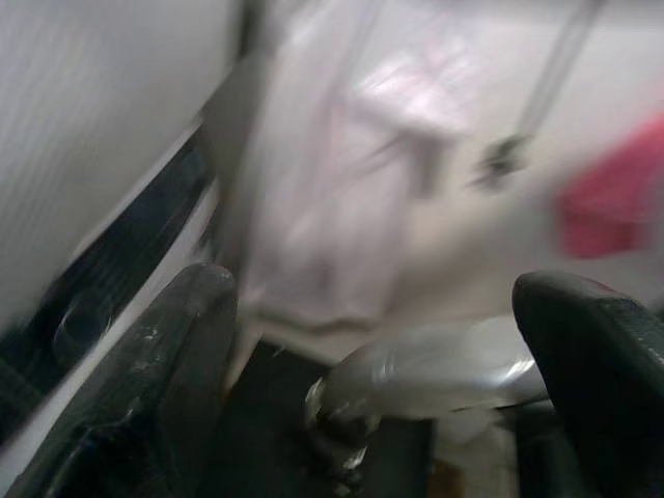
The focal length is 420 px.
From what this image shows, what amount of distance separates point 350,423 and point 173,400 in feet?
1.533

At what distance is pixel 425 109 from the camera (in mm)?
479

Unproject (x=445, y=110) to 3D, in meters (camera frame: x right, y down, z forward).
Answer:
(0.125, -0.157, 0.482)

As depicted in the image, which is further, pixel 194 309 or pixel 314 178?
pixel 314 178

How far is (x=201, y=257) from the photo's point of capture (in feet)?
1.941

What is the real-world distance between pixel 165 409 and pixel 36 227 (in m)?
0.227

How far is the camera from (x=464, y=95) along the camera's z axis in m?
0.476

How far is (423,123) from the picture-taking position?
0.490 metres

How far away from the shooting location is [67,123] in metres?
0.226

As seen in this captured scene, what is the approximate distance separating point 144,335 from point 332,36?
452mm

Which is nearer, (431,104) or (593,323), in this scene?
(593,323)

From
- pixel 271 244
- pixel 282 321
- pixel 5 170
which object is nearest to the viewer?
pixel 5 170

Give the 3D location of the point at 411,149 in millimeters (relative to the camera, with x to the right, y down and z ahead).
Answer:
(92, -120, 516)

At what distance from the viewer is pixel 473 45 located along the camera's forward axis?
1.473ft

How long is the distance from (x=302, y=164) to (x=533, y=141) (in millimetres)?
283

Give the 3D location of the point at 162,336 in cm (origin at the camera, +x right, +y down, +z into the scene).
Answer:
(-2.7, 1.4, 6.6)

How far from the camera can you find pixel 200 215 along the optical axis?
22.22 inches

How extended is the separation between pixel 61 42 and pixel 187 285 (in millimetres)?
196

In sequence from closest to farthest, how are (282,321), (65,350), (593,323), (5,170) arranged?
(593,323)
(5,170)
(65,350)
(282,321)

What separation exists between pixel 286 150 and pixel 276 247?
15.4 cm

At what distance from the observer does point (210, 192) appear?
1.906ft

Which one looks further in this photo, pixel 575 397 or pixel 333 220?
pixel 333 220

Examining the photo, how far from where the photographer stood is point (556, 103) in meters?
0.479
